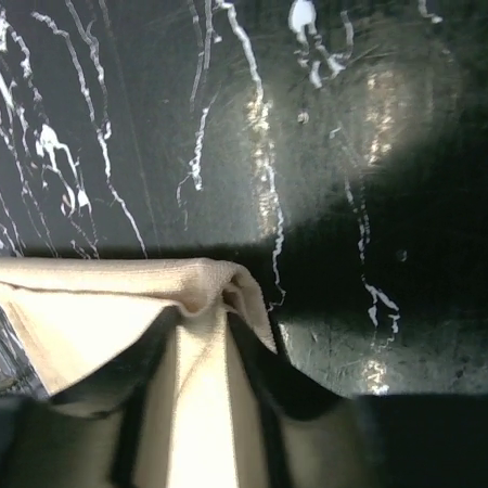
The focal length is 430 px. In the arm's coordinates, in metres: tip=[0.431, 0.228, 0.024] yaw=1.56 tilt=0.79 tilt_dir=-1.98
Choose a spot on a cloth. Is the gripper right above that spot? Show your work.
Cloth: at (74, 311)
Spot straight below the gripper: (211, 310)
Gap right in the picture: about -0.099 m
Gap up in the picture: about -0.054 m
Picture right, in the arm's axes = (cos(yaw), sin(yaw)) = (cos(1.56), sin(1.56)) = (0.011, 1.000)
Picture up, in the arm's axes = (-sin(yaw), cos(yaw)) = (-1.000, 0.011)
Move = gap right * picture right + gap up * picture up = -0.099 * (0.011, 1.000) + (-0.054) * (-1.000, 0.011) = (0.053, -0.100) m
Goal = tip + move = (0.431, 0.228) + (0.053, -0.100) = (0.484, 0.128) m
Distance to move = sqrt(0.053^2 + (-0.100)^2) = 0.113 m
Lined up (within 0.02 m)? 0.113 >= 0.02, so no
